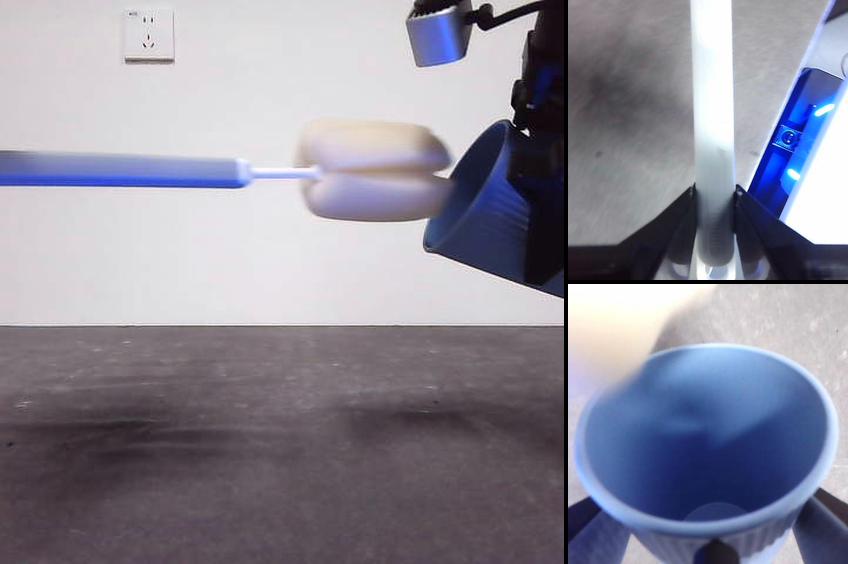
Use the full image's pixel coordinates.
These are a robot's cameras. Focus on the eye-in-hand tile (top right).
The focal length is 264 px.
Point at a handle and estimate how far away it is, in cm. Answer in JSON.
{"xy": [712, 117], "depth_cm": 11.3}
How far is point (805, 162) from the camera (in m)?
0.280
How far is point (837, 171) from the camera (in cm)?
26.8
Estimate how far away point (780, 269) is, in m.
0.067
